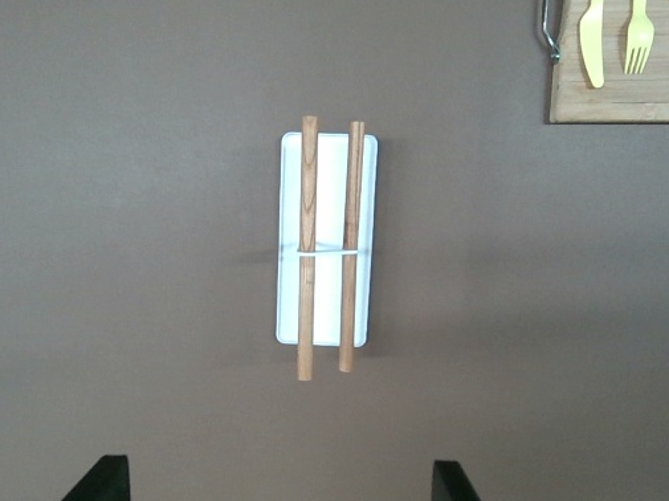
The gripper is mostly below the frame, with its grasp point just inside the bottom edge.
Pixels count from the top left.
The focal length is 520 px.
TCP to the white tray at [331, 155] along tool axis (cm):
39.6
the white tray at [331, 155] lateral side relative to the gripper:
right
